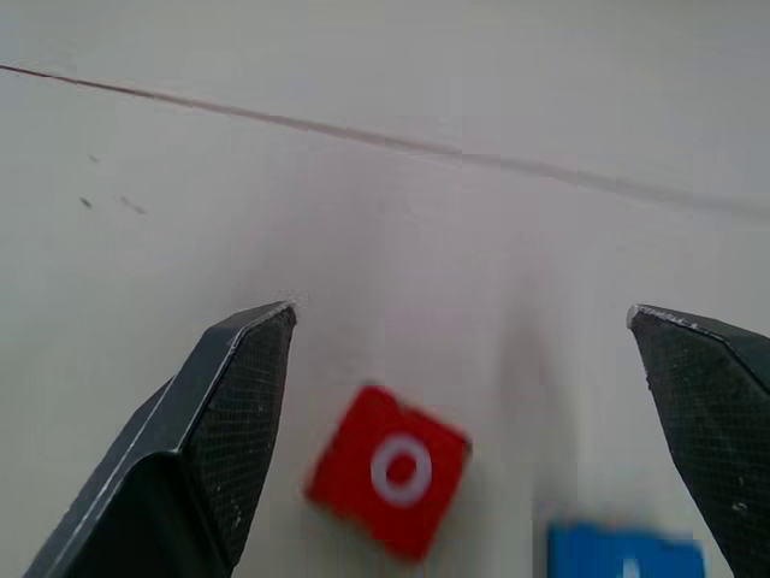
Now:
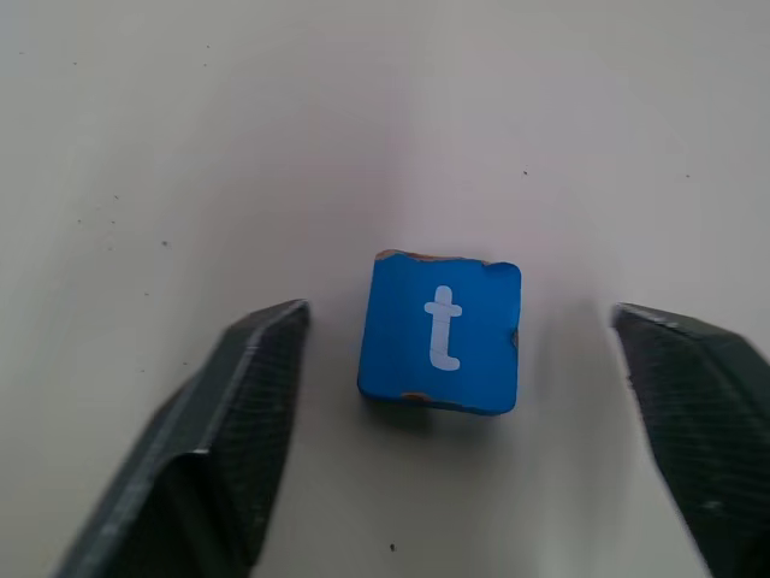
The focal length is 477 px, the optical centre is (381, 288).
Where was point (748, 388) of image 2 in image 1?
on the gripper
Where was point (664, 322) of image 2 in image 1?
on the gripper
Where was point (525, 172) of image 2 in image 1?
hidden
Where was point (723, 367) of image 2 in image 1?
on the gripper
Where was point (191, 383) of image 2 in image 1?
on the gripper
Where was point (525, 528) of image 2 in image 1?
out of view
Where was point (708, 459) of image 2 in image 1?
on the gripper
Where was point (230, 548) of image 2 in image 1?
on the gripper
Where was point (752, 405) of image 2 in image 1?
on the gripper
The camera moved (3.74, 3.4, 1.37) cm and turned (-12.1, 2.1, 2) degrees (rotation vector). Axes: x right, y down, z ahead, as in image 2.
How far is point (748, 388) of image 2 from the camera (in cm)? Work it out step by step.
In image 1: it moves with the camera, so can't triangulate
Estimated depth ≈ 6.3 cm
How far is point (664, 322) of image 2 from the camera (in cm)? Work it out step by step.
In image 1: it moves with the camera, so can't triangulate
Estimated depth ≈ 8.2 cm
